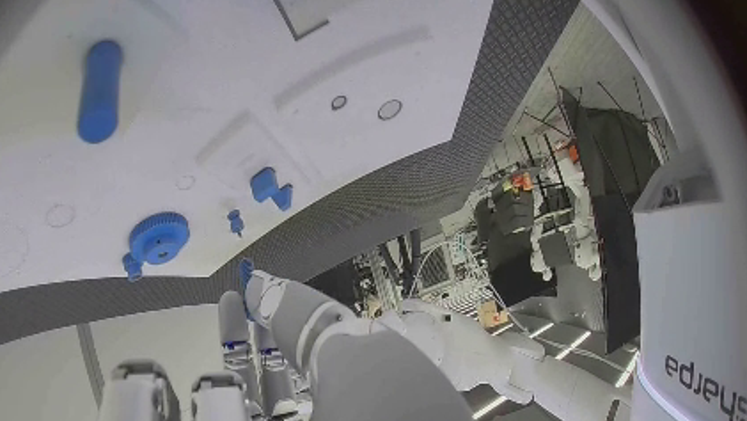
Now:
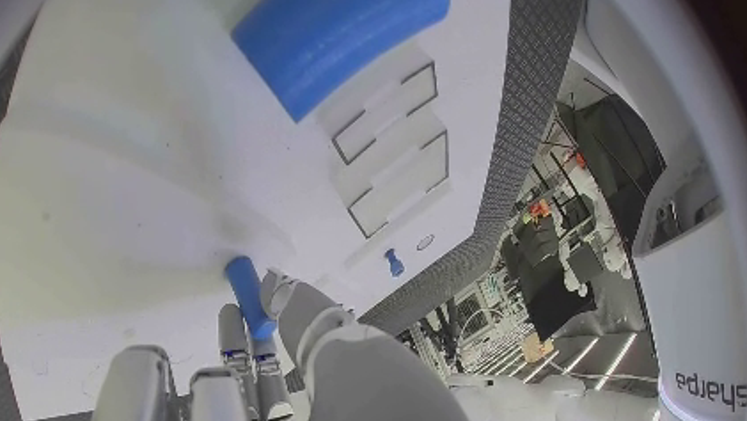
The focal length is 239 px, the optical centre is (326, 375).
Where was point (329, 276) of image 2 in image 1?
[270, 139]
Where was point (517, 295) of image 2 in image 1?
[482, 261]
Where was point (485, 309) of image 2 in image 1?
[449, 265]
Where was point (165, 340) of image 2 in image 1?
[79, 189]
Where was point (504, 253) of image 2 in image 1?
[478, 215]
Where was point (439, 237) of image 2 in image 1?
[405, 136]
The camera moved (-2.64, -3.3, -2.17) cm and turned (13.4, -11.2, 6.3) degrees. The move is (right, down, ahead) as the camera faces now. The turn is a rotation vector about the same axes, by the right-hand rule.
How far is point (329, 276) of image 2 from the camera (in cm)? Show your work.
In image 1: (270, 139)
Lens distortion: too large to triangulate
Depth by eye ≈ 20.5 cm
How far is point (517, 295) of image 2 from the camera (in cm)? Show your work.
In image 1: (482, 261)
Lens distortion: too large to triangulate
Depth by eye ≈ 215.6 cm
